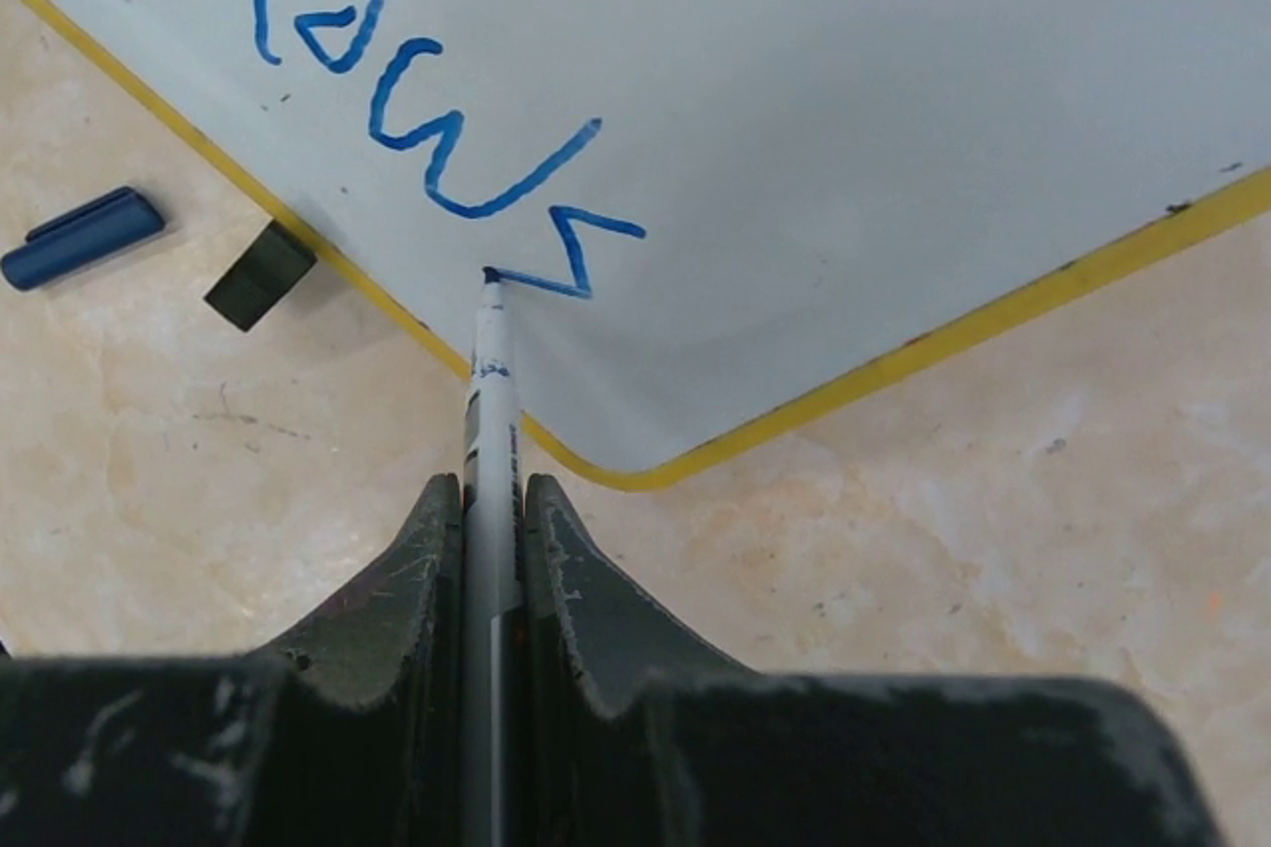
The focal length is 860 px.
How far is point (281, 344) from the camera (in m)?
0.234
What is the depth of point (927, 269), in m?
0.131
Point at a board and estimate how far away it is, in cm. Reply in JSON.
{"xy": [808, 126], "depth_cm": 12.5}
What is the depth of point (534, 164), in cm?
15.6
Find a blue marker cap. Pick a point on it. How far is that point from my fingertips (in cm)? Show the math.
Where the fingertips would meet: at (501, 494), depth ≈ 14.9 cm
Blue marker cap: at (112, 221), depth ≈ 21.7 cm
Forward = object depth − fingertip depth = 21.7 − 14.9 = 6.8 cm
Right of the fingertips ≈ -10.1 cm
Down from the fingertips ≈ -5.9 cm
Straight-line distance = √(forward² + right² + down²) = √(6.8² + (-10.1)² + (-5.9)²) = 13.5 cm
